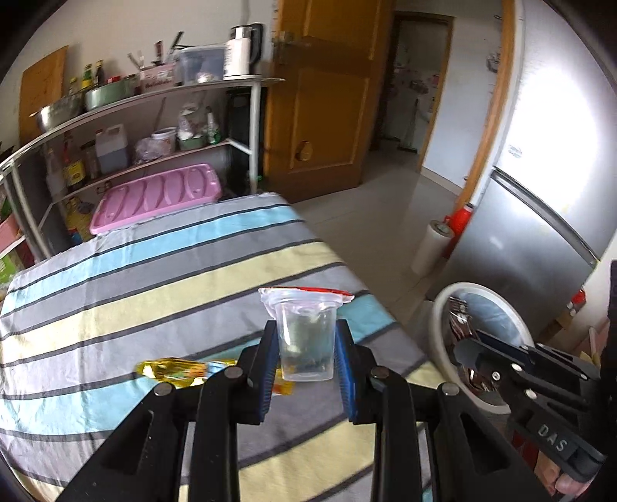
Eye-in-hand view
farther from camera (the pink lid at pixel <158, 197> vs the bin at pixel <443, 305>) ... the pink lid
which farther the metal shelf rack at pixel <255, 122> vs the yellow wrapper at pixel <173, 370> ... the metal shelf rack
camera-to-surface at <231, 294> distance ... 24.4 cm
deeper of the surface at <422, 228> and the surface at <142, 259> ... the surface at <422, 228>
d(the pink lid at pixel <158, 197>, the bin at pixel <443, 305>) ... 92.6 cm
